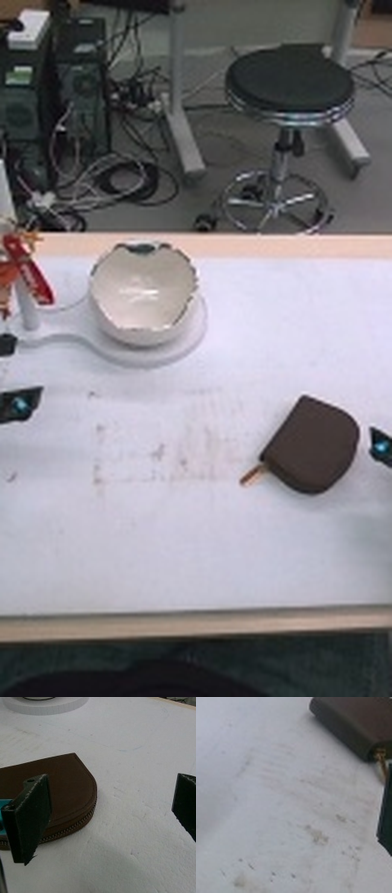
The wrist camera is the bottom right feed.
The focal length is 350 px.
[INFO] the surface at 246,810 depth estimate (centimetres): 28.5
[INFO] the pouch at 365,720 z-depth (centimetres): 37.3
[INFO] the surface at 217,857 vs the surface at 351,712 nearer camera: surface at 217,857
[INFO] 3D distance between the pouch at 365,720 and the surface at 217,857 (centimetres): 21.7
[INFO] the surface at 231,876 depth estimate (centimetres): 23.9
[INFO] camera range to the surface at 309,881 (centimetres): 25.1
